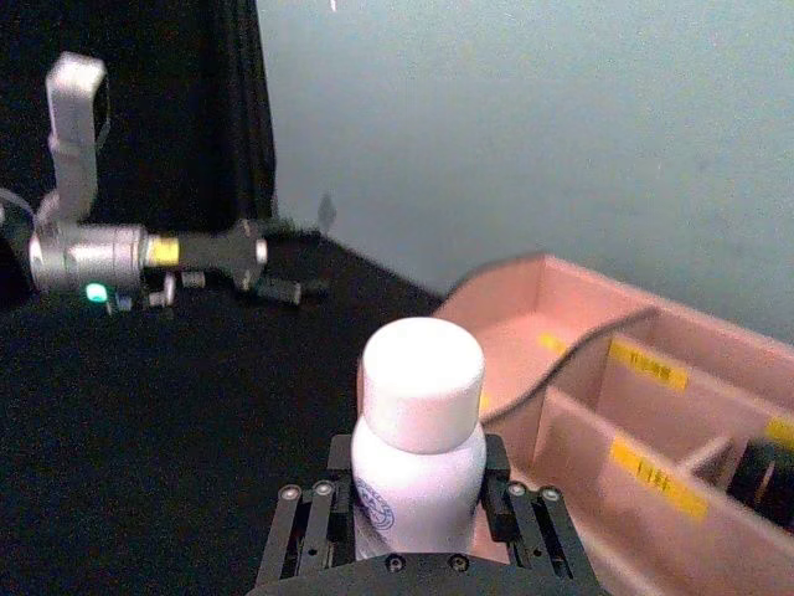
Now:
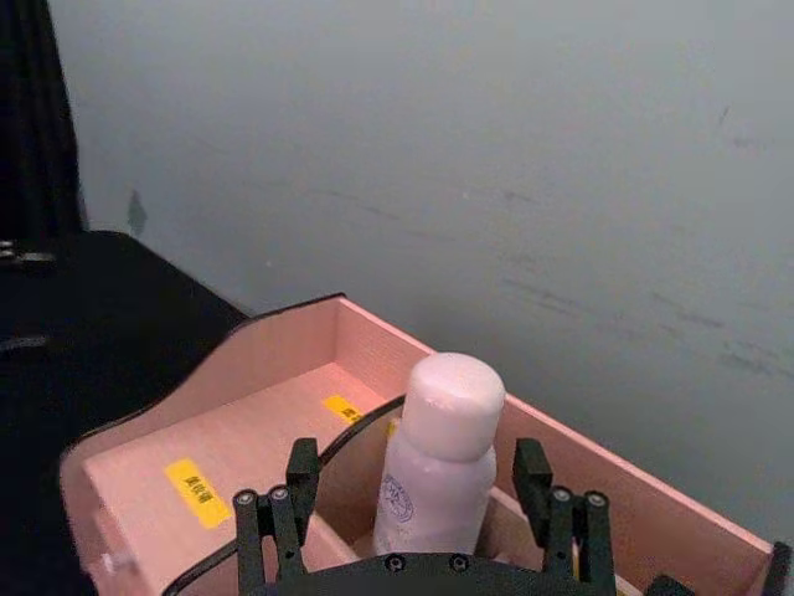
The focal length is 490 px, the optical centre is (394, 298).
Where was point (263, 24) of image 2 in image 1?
[463, 38]
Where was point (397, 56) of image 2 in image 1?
[594, 53]
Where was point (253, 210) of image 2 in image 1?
[442, 197]
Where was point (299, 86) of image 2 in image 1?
[495, 87]
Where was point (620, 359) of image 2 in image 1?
out of view
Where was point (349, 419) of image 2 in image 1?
[561, 349]
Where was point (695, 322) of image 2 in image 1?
out of view
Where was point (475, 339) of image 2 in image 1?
[662, 296]
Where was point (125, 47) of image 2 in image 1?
[329, 71]
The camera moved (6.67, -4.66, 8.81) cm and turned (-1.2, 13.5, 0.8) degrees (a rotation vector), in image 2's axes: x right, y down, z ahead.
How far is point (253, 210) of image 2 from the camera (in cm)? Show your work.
In image 1: (442, 197)
Lens distortion: small
Without the rotation = (442, 197) rotated by (1.2, -13.5, -0.8) degrees = (324, 186)
Disparity in x = 324 - 253 = 71 px
Pixels from centre = 324 - 394 = -70 px
Depth = (focal length × move right - pixels from centre × move ahead) / disparity = (490 × 6.67 - (-70) × 8.81) / 71 = (3268.3 - (-616.7)) / 71 = 3885 / 71 = 54.7 cm
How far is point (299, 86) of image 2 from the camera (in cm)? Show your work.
In image 1: (495, 87)
Lens distortion: small
Without the rotation = (495, 87) rotated by (1.2, -13.5, -0.8) degrees = (376, 78)
Disparity in x = 376 - 299 = 77 px
Pixels from centre = 376 - 394 = -18 px
Depth = (focal length × move right - pixels from centre × move ahead) / disparity = (490 × 6.67 - (-18) × 8.81) / 77 = (3268.3 - (-158.58)) / 77 = 3426.88 / 77 = 44.5 cm
